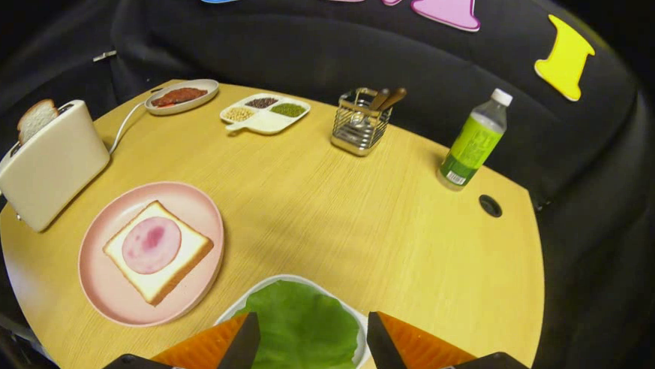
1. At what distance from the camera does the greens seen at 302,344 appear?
approx. 169mm
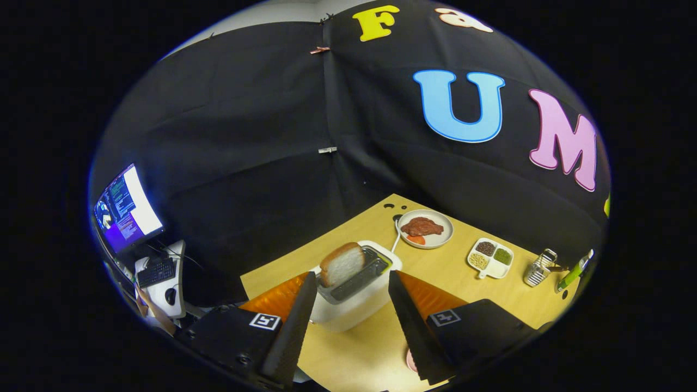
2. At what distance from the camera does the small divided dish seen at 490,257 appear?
approx. 414mm
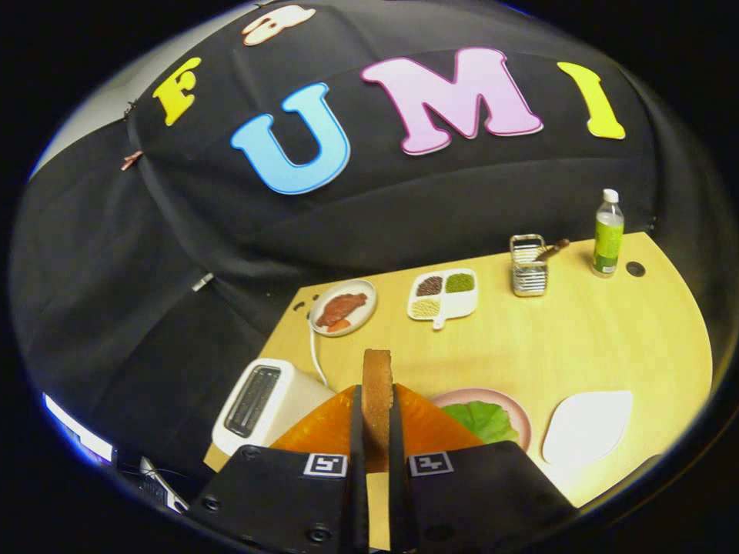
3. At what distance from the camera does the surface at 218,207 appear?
approx. 761mm
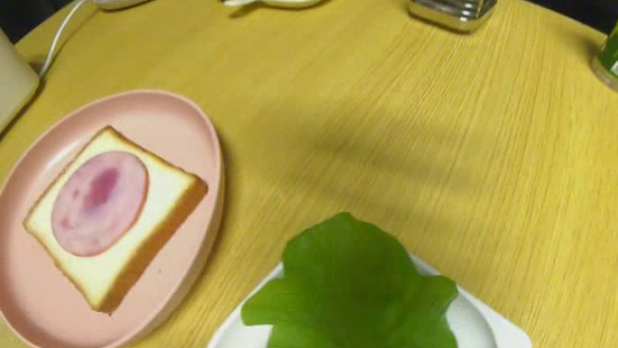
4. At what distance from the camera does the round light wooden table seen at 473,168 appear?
approx. 227mm
